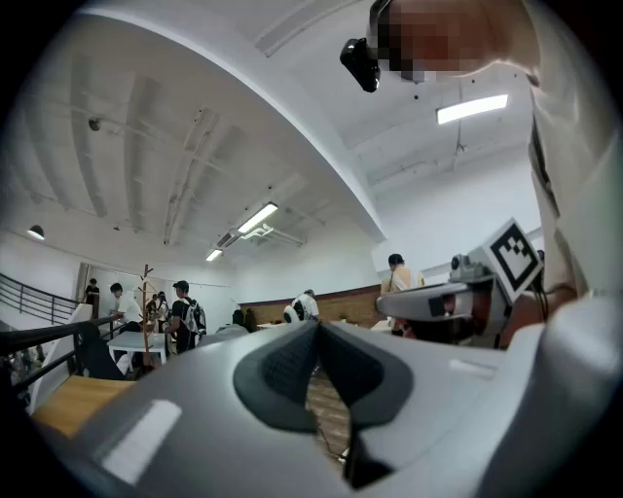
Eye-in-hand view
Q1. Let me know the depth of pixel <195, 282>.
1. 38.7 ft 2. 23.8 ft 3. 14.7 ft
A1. 3.

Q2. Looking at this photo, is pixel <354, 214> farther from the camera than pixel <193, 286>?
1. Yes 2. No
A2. 2.

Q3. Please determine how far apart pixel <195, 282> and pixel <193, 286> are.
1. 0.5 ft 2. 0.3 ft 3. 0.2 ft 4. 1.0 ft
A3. 1.

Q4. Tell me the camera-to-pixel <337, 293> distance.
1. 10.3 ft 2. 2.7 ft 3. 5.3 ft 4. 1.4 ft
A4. 1.

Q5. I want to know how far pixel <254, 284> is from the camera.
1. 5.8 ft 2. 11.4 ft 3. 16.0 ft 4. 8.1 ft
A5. 3.

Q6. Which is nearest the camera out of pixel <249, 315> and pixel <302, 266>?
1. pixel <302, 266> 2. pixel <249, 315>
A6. 1.

